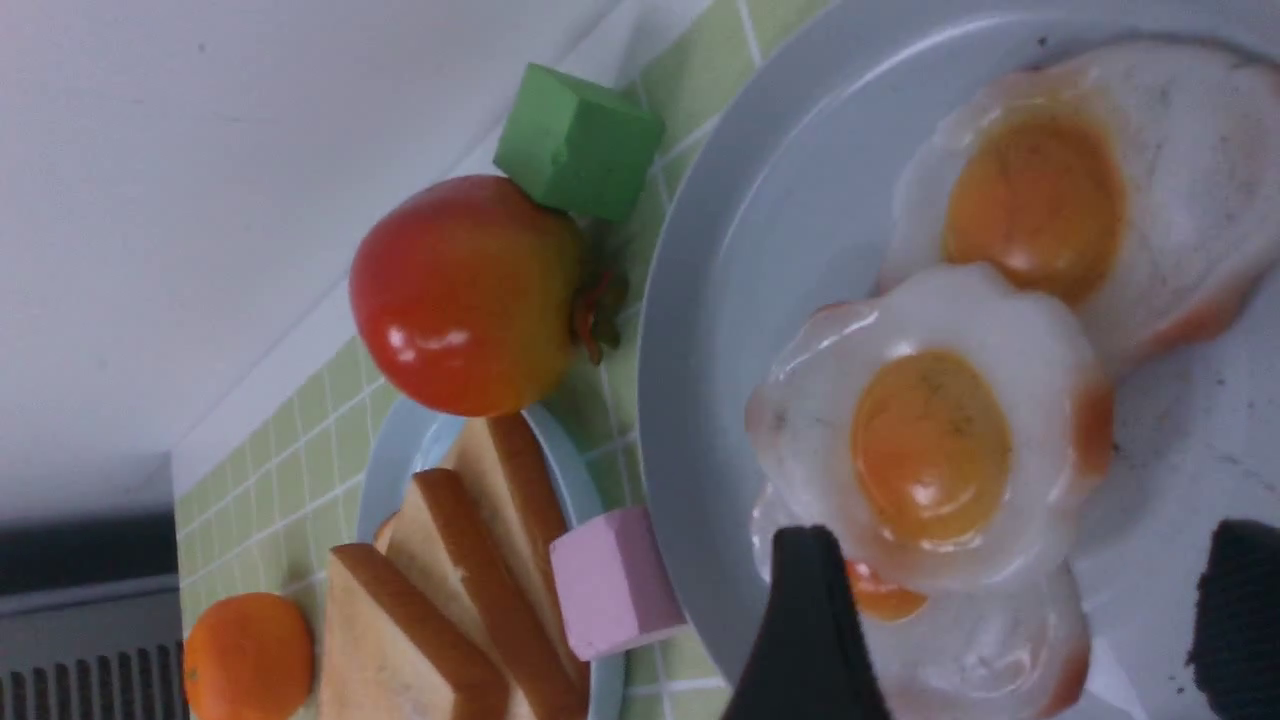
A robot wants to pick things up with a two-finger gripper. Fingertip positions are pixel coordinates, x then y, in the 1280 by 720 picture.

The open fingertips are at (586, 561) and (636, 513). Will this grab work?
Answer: No

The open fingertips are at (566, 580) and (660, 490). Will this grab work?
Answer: Yes

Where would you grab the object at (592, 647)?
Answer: [[602, 495], [643, 672]]

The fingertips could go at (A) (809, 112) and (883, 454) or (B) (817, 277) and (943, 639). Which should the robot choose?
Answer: B

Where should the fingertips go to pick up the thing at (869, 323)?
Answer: [[914, 222], [956, 632]]

